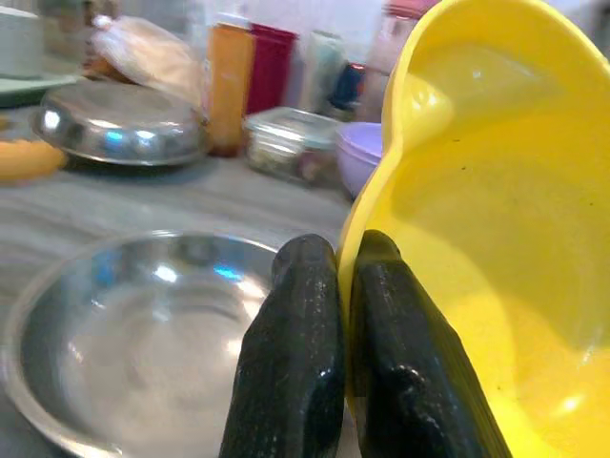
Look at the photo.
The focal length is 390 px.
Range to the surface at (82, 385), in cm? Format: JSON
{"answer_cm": 16.0}
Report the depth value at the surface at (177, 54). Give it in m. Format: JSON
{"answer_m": 0.451}
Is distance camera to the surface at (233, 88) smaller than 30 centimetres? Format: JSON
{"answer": false}
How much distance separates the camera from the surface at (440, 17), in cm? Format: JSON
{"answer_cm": 9.5}
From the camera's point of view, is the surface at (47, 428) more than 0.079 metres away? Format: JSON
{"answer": true}
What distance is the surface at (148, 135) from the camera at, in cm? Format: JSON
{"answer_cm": 36.3}
